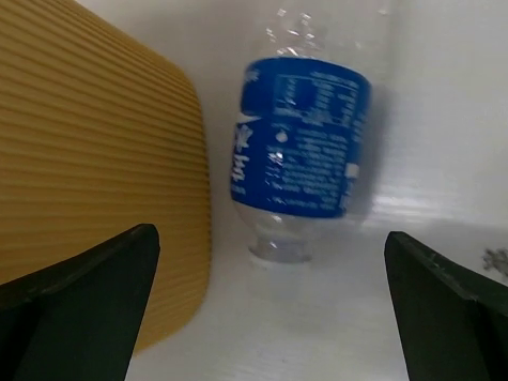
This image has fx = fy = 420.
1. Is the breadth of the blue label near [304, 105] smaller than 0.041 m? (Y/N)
N.
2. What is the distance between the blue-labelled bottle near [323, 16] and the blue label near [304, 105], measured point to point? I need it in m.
0.092
